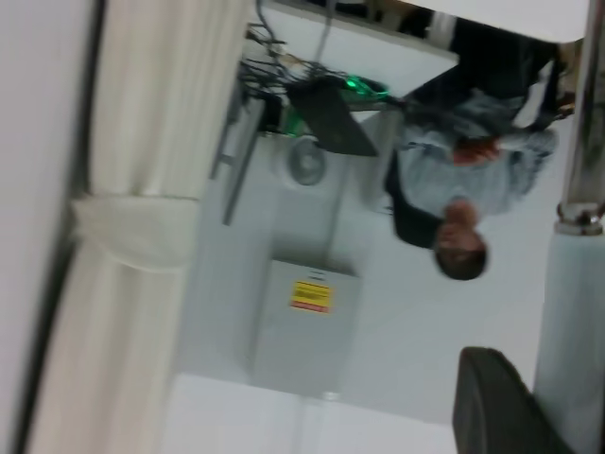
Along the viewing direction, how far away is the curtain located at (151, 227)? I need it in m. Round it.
0.78 metres

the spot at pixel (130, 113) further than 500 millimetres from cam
yep

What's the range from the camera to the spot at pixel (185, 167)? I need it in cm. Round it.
79 centimetres

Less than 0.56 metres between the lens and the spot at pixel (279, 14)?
nope

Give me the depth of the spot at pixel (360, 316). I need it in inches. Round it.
151 inches

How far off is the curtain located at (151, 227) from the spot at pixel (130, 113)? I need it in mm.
155 millimetres

